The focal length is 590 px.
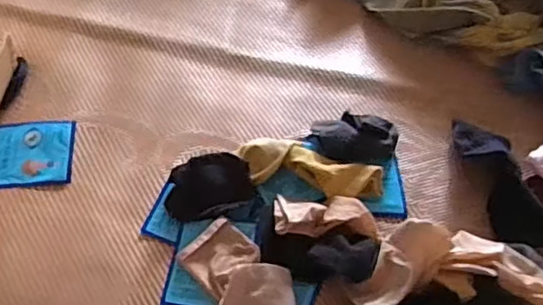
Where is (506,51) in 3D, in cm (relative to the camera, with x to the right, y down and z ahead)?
(31.4, -13.5, 79.2)

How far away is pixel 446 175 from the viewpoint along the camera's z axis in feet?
2.342

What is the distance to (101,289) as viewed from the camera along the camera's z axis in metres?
0.606

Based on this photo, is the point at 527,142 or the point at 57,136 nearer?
the point at 57,136

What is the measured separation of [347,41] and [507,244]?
1.164 ft

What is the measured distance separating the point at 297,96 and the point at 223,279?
280mm

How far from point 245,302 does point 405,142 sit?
0.966 ft

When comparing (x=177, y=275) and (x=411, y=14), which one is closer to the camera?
(x=177, y=275)

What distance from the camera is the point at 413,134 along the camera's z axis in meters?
0.748

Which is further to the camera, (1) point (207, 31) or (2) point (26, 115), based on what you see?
(1) point (207, 31)

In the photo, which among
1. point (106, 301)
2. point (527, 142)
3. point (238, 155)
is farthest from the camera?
point (527, 142)

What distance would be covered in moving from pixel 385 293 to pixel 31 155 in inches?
16.64

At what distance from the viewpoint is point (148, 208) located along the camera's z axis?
0.662m

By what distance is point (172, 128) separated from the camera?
728 mm

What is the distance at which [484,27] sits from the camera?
792 millimetres

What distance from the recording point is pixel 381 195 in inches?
26.52

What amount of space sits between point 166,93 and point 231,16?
169 mm

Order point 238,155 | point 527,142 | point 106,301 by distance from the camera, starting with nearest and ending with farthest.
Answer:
point 106,301 → point 238,155 → point 527,142

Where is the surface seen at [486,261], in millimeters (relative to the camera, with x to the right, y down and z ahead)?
(220, 112, 608)

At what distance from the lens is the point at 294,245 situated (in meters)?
0.615

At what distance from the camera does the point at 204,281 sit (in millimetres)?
608

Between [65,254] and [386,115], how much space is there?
42.2 cm

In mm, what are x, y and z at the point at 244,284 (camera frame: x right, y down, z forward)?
(-27, 133, 597)
